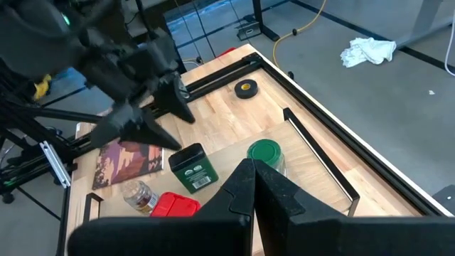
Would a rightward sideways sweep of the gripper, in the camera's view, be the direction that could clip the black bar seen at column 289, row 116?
yes
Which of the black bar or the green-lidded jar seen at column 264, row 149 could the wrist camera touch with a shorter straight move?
the green-lidded jar
